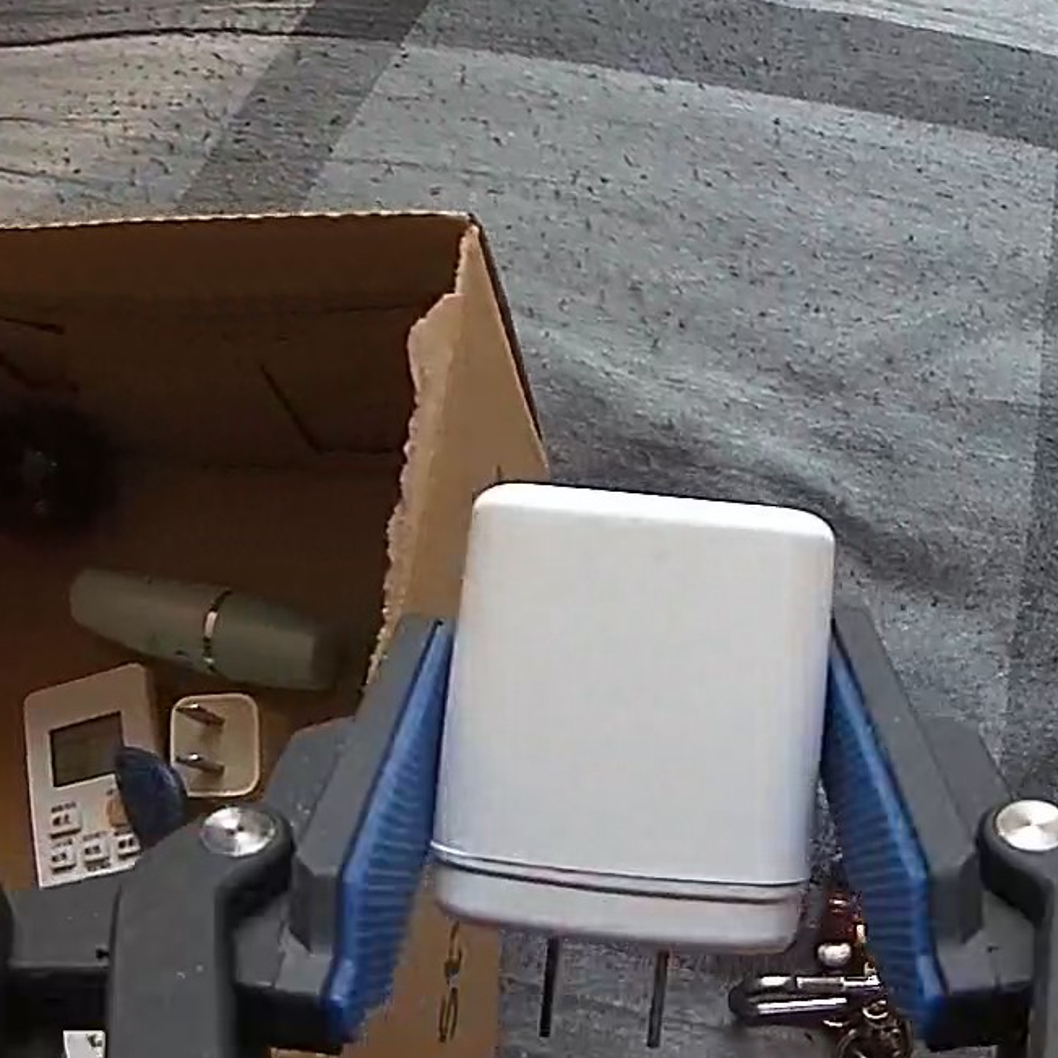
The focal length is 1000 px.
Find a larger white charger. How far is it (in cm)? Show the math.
Position in the image: (640, 643)
Endpoints: (446, 699), (819, 737)
Apparent span = √((819 - 446)² + (737 - 699)²) = 375 px
True span ≈ 3.9 cm
Distance = focal length × true span / apparent span = 1000 × 3.9 / 375 = 10.4 cm
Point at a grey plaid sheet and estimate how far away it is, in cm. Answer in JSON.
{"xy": [1000, 101], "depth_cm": 35.9}
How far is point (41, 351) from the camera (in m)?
0.26
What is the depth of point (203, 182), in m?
0.36
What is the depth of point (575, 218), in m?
0.34
